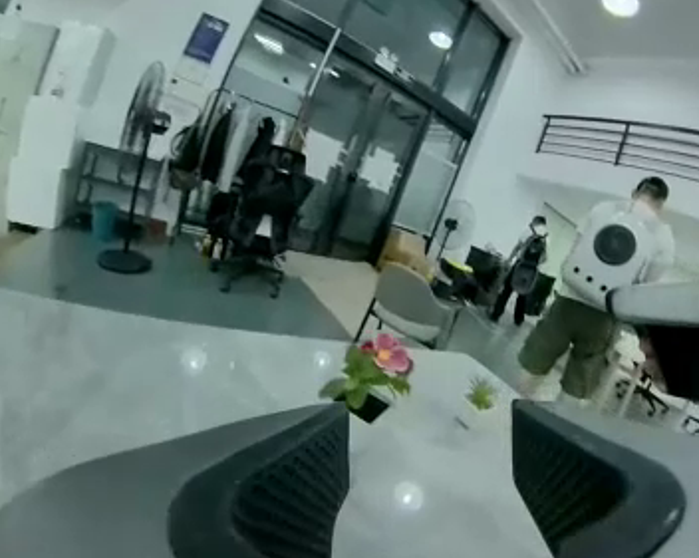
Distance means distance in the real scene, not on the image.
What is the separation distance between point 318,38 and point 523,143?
3794 millimetres

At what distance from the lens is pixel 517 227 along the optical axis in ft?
16.918

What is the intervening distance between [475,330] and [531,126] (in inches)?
157.24

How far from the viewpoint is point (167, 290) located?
2.063m

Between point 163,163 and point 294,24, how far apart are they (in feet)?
6.650

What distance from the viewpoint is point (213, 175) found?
2.896m

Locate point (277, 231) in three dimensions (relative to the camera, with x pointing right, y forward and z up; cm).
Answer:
(-56.3, 234.9, 36.0)

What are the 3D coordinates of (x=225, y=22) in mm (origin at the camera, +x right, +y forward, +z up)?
(-1368, 2400, 2417)

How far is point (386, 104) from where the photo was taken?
11.955 feet

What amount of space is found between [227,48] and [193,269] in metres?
2.117

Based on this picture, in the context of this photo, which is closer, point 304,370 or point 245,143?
point 304,370

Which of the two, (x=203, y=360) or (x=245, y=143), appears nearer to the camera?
(x=203, y=360)

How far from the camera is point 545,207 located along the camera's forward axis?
534.6cm

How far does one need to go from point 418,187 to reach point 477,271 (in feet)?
5.233

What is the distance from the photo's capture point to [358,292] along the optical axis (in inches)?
127.09

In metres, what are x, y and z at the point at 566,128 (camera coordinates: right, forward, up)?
(3.715, 3.993, 2.732)

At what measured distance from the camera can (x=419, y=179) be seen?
4.337 m

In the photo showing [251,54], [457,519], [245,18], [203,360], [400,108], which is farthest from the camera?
[400,108]

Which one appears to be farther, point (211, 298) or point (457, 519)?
point (211, 298)

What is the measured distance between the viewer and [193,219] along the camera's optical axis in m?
3.331

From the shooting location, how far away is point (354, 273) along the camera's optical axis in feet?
12.669

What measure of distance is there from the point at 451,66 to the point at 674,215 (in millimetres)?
3995

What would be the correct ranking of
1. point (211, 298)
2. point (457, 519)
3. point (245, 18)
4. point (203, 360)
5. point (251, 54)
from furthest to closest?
1. point (251, 54)
2. point (245, 18)
3. point (211, 298)
4. point (203, 360)
5. point (457, 519)
